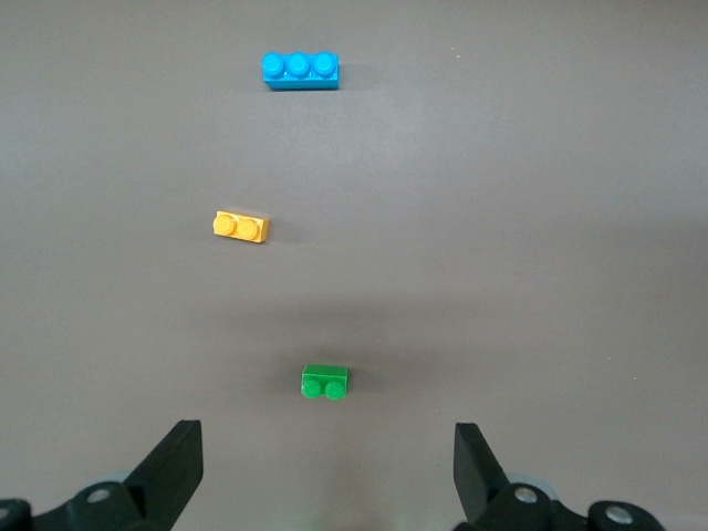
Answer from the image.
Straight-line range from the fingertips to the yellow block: 17.3 inches.
